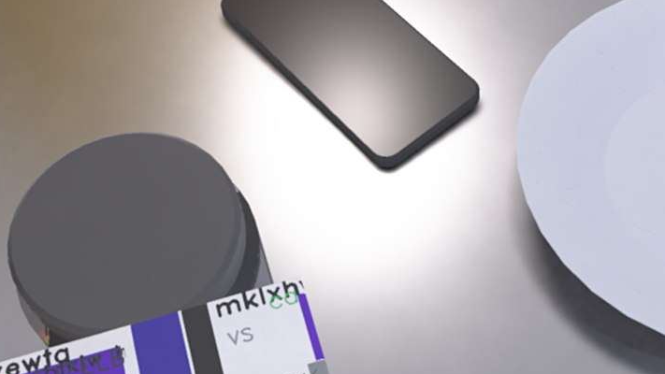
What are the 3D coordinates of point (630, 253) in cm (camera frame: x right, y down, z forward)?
(13.7, 3.1, 49.0)

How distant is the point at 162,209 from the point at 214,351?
9.4 cm

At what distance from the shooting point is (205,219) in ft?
1.158

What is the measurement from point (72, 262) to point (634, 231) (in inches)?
10.67

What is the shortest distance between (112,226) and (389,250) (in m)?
0.185

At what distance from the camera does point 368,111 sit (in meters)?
0.542

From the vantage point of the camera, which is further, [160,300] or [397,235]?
[397,235]

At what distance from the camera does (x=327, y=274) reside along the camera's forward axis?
50.6 centimetres

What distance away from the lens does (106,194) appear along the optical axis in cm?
36.1

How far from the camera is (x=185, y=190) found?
0.360 meters

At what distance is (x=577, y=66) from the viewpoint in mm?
534

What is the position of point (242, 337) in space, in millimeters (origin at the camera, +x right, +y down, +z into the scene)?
(-23, 38, 273)

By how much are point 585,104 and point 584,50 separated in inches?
1.12

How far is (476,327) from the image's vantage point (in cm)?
48.6

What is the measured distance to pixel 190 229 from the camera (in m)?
0.351
